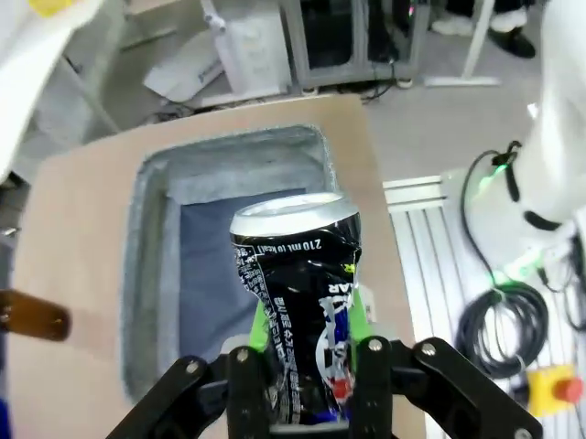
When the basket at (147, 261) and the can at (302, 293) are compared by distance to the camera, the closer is the can.
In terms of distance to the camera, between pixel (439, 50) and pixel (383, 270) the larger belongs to pixel (439, 50).
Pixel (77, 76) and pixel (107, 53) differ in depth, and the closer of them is pixel (77, 76).
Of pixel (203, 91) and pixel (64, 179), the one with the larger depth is pixel (203, 91).
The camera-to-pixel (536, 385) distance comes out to 35cm.
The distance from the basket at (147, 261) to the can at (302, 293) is 29cm.
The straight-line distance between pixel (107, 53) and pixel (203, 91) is 91cm.
